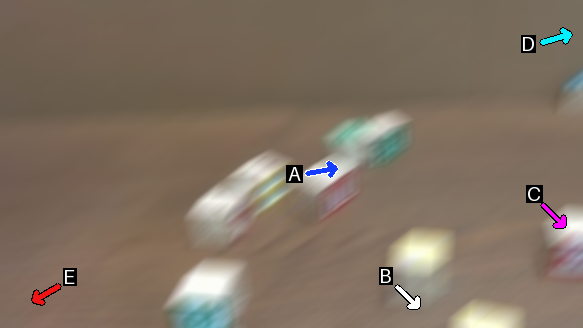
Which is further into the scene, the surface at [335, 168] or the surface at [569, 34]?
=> The surface at [569, 34].
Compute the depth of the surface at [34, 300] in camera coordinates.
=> Approximately 14.8 inches.
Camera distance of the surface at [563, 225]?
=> Approximately 13.0 inches.
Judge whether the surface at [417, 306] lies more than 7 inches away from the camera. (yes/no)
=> Yes.
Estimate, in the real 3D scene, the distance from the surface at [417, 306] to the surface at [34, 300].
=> Approximately 10.2 inches.
